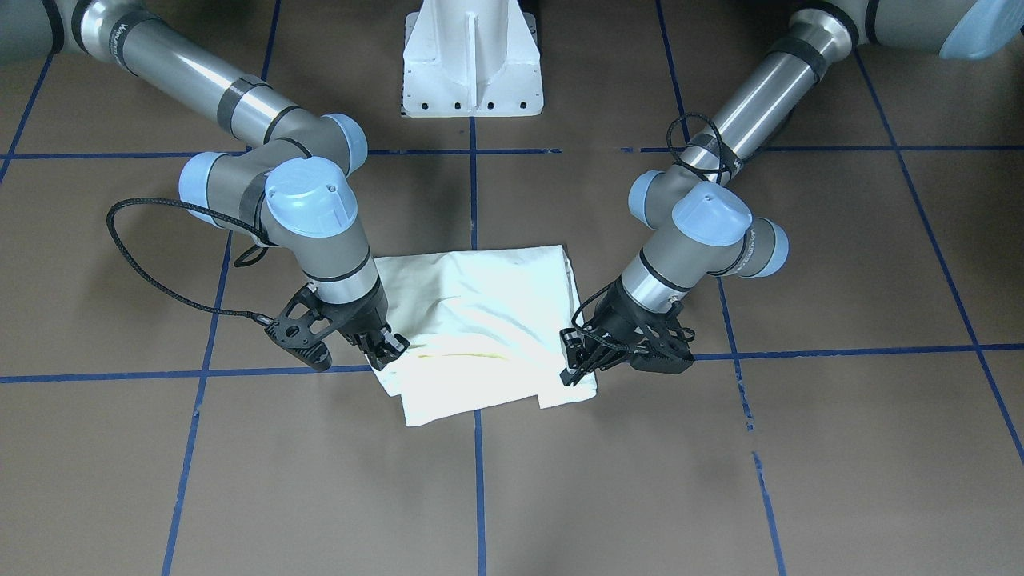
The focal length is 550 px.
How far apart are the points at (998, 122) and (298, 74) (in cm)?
137.4
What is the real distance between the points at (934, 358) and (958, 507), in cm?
22.2
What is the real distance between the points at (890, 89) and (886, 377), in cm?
62.9
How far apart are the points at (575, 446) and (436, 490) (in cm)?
20.3
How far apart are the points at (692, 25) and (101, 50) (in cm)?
104.0
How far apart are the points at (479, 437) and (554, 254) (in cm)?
30.1
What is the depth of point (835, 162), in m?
1.023
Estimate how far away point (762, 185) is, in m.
1.003
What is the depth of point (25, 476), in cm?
73.6
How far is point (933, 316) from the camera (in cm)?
90.0
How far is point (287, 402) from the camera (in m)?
0.794
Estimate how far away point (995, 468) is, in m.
0.804
